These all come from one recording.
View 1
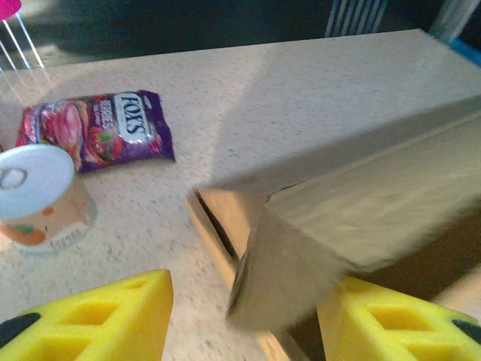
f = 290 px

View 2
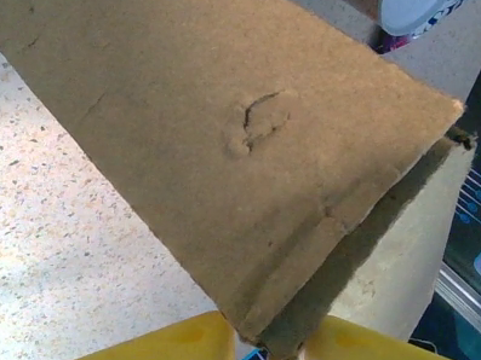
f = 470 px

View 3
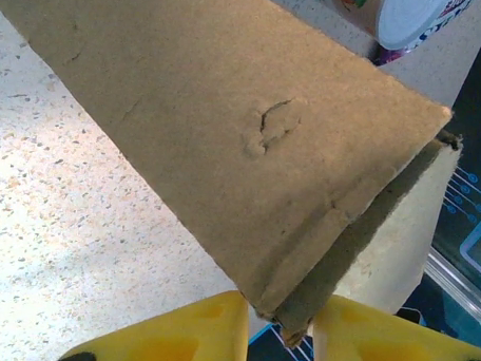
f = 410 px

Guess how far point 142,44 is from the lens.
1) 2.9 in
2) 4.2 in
2
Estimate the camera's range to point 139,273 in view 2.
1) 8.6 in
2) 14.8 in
2
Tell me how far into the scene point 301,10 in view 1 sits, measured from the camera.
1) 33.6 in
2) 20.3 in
2
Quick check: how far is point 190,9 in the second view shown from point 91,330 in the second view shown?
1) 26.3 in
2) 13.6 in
2
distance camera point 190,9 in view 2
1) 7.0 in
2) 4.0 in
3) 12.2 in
2
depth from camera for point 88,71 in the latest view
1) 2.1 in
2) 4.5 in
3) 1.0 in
2
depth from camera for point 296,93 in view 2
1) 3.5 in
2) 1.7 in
1
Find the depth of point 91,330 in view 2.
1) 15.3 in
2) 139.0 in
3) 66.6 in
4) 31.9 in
1
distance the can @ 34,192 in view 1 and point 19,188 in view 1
0.5 in.
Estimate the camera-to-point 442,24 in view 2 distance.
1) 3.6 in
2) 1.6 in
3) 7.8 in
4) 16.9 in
4
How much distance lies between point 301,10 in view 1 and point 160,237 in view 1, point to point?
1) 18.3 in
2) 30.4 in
1
